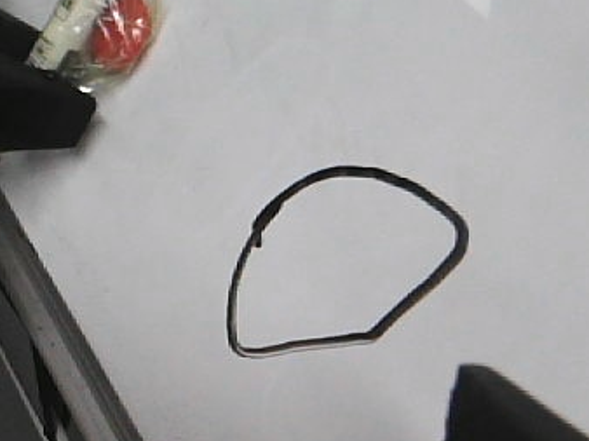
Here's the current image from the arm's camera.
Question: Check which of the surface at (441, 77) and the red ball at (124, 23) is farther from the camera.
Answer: The red ball at (124, 23), I'd say.

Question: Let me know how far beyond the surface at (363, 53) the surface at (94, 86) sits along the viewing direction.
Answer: Depth difference is 0.06 meters.

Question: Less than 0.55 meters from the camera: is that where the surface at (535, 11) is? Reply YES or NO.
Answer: YES

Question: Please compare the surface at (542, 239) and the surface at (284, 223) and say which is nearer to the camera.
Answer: Should be the surface at (542, 239).

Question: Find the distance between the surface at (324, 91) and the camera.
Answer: Approximately 0.25 meters.

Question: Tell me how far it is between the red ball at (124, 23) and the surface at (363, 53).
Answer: About 0.09 meters, straight-line.

